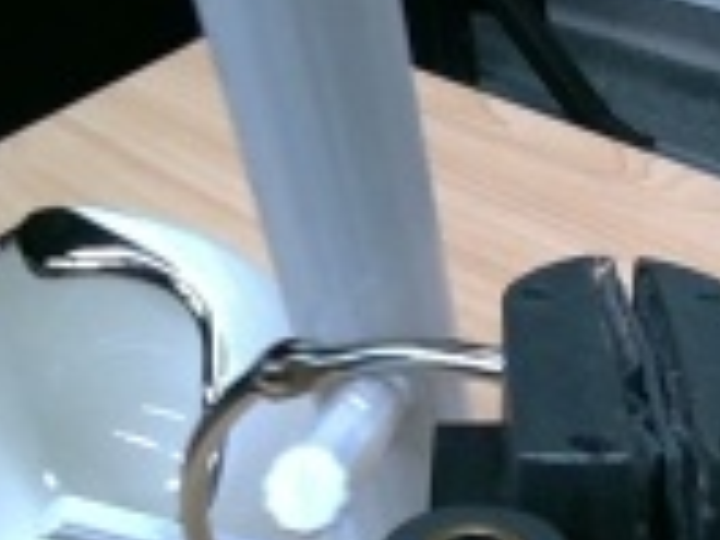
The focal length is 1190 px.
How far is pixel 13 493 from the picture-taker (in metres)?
0.36

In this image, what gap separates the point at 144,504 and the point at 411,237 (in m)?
0.25

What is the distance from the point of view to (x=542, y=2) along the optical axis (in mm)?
1832

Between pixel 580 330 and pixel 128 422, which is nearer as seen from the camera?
pixel 580 330

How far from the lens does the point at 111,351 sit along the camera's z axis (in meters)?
0.36

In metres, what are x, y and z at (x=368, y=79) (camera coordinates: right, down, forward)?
(0.001, -0.019, 0.120)

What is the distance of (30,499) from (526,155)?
0.27 m

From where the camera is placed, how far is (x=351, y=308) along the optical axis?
12.2 centimetres

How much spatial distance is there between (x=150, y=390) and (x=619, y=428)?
0.951 ft

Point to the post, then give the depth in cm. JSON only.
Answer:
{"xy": [297, 40], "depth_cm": 11.6}

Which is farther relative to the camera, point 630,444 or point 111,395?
point 111,395

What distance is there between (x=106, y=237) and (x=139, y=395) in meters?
0.08

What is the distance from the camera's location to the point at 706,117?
1626 millimetres

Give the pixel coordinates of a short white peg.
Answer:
(302, 488)

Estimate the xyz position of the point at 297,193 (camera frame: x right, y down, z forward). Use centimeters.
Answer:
(-0.6, -0.8, 12.7)

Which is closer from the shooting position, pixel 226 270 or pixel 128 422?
pixel 226 270

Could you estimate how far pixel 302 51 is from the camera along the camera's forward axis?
116 mm

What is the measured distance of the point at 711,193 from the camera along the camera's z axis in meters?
0.48

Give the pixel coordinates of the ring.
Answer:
(237,450)

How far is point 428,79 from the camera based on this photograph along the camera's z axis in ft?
1.98
